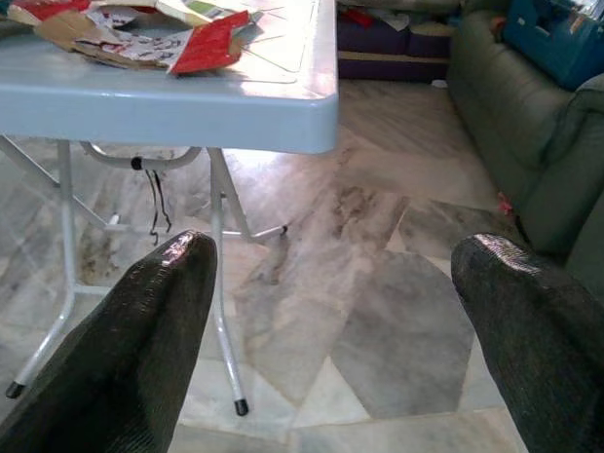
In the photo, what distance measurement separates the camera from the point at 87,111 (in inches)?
10.81

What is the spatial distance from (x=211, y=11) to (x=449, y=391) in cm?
86.3

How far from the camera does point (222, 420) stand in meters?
0.82

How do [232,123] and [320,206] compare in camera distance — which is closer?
[232,123]

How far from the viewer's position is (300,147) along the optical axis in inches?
10.90

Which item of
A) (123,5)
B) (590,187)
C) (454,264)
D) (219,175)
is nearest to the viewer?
(454,264)

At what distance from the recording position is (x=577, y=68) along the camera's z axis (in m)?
1.06

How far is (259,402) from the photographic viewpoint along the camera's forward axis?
0.84 m

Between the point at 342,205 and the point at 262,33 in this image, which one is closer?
the point at 262,33

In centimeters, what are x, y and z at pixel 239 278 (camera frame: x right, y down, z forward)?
(-17.4, 14.3, 109.4)

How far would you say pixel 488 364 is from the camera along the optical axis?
88 mm

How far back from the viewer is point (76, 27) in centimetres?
33.1

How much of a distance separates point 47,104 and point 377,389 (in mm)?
820

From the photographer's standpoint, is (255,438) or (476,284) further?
(255,438)

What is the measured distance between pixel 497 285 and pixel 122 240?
1.25m

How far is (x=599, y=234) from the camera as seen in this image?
88.3cm

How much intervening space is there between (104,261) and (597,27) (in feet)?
4.75

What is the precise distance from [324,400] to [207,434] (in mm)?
251

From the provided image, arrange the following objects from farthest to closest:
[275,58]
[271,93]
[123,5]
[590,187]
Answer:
[590,187], [123,5], [275,58], [271,93]

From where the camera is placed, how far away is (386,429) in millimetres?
815

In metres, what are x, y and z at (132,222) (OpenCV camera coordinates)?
(-0.536, -0.013, 1.245)

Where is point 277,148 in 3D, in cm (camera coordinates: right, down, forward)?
(-1.8, -5.6, 28.0)

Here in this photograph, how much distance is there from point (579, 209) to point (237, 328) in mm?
905
